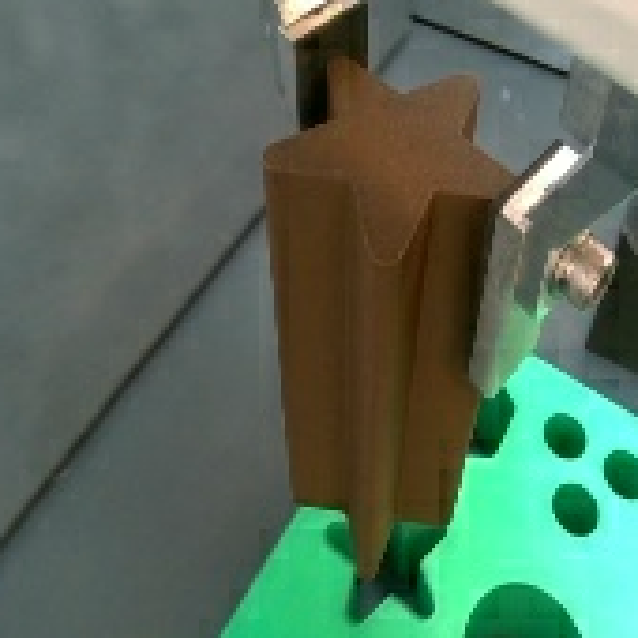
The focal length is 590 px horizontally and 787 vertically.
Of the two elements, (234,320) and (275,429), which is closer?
(275,429)

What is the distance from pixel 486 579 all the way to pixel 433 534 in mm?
32

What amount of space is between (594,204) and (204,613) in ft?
0.849

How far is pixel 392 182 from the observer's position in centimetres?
12.6

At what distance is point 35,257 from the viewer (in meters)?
0.358

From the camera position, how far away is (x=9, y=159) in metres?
0.356

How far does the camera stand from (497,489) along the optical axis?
0.272m

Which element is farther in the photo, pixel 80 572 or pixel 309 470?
pixel 80 572

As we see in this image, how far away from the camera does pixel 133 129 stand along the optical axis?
0.406 m

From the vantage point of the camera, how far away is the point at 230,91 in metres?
0.459

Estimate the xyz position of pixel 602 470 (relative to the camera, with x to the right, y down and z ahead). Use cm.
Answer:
(13.9, 5.6, 27.4)

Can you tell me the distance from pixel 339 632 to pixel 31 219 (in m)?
0.254

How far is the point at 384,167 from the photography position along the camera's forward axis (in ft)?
0.423

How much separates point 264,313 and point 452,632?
22.1cm

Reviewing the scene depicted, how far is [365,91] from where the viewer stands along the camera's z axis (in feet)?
0.476

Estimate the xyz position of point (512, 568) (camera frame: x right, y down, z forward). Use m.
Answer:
(0.086, 0.084, 0.251)

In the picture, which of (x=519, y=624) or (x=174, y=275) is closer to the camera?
(x=519, y=624)

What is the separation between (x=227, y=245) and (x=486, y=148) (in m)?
0.226

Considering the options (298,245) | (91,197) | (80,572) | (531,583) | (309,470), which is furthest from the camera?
(91,197)

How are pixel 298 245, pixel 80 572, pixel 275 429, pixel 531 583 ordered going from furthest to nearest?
pixel 275 429 > pixel 80 572 > pixel 531 583 > pixel 298 245

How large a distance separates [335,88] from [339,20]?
0.038 ft

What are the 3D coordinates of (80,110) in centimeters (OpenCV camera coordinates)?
(-14.7, -9.6, 38.5)

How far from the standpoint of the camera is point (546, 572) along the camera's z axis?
0.816 feet
